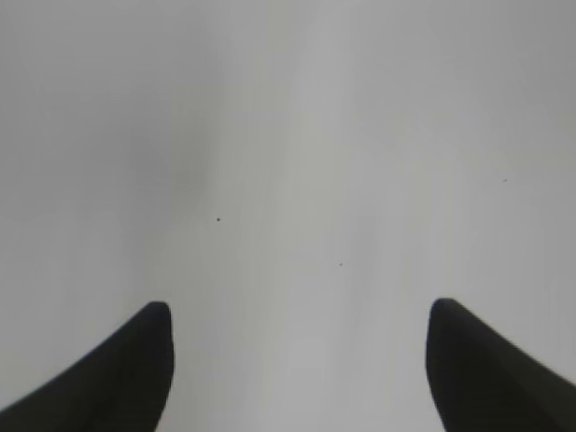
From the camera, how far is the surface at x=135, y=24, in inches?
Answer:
I'd estimate 8.5 inches.
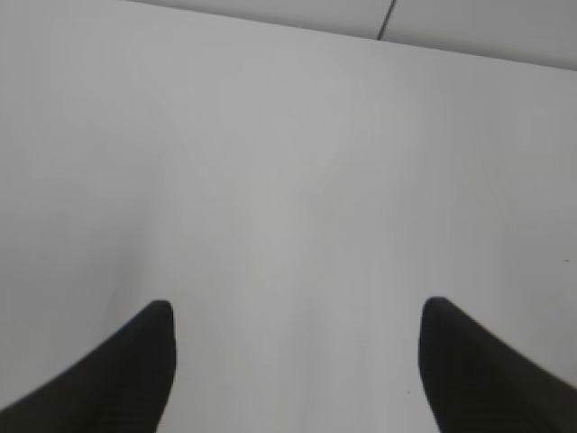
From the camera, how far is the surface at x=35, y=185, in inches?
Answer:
I'd estimate 10.3 inches.
